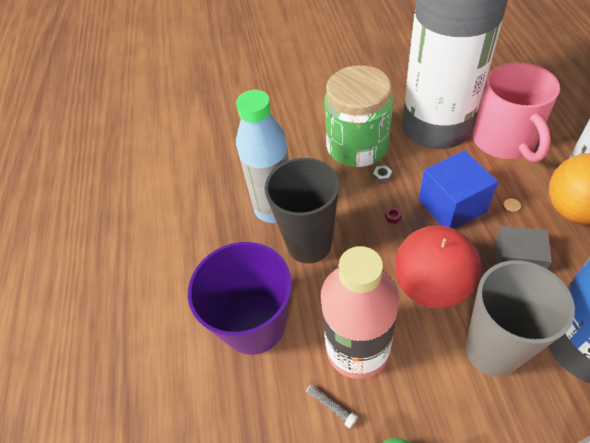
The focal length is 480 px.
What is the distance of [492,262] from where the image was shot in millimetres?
499

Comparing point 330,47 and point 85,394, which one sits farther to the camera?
point 330,47

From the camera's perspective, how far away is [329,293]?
36.4 centimetres

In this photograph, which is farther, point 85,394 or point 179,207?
point 179,207

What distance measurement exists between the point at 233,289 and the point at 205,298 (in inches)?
1.65

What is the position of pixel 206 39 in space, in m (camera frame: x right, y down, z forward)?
(-0.143, -0.292, 0.780)

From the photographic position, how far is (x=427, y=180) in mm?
515

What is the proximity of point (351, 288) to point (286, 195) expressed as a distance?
0.596ft

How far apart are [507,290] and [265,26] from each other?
1.900 ft

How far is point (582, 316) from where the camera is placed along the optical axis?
37.9 centimetres

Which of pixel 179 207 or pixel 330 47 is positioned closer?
pixel 179 207

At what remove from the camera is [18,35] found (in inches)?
33.00

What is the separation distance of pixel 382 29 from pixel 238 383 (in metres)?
0.573

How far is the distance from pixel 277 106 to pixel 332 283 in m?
0.373

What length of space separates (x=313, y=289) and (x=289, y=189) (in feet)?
0.347

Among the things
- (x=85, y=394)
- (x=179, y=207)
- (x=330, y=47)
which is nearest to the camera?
(x=85, y=394)

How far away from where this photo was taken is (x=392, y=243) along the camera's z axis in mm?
524

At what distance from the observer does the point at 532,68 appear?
553mm

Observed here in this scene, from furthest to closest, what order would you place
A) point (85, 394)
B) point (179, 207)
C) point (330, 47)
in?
point (330, 47), point (179, 207), point (85, 394)

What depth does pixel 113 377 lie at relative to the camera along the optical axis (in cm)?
46.6

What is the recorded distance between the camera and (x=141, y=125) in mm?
674

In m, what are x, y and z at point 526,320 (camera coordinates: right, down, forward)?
(0.201, 0.086, 0.417)

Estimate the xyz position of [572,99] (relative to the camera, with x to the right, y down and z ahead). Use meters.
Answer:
(0.361, -0.158, 0.625)
